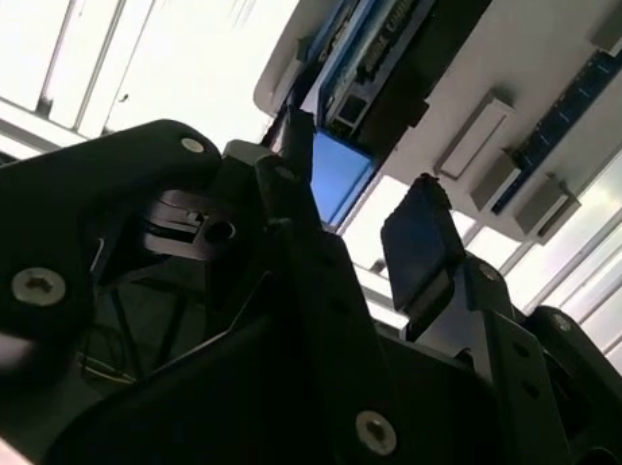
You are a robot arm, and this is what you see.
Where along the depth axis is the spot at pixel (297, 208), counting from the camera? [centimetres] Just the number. 10.3
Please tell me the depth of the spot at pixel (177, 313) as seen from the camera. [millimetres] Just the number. 1403
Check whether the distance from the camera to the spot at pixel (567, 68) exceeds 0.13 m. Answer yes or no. Yes.
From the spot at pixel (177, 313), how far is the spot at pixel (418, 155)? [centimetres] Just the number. 118.3
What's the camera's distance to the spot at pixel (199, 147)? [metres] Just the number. 0.106
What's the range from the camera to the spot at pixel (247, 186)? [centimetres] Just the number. 11.2
